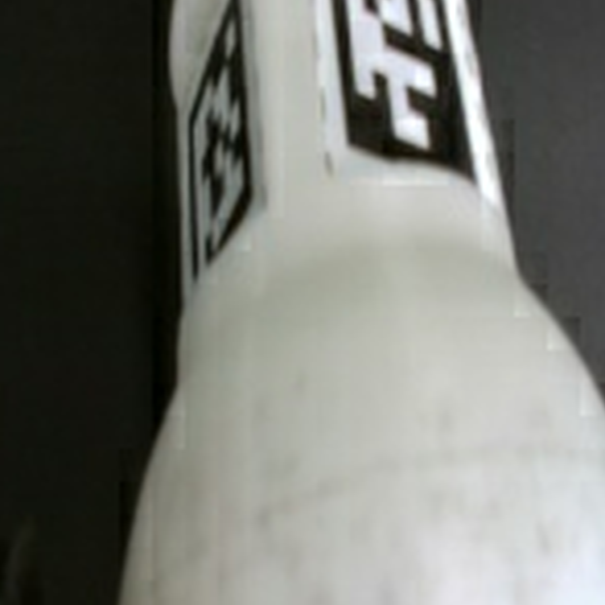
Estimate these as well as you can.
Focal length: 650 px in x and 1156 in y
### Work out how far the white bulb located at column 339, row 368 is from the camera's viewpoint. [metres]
The camera is 0.057 m from the white bulb located at column 339, row 368.

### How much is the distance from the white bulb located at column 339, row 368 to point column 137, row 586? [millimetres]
Roughly 24 mm.

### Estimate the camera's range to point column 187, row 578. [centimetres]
5.7 cm, roughly.

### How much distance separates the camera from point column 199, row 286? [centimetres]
It's 7.7 cm away.

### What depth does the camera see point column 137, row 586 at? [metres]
It's roughly 0.064 m from the lens.

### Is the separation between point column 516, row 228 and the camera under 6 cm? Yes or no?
no

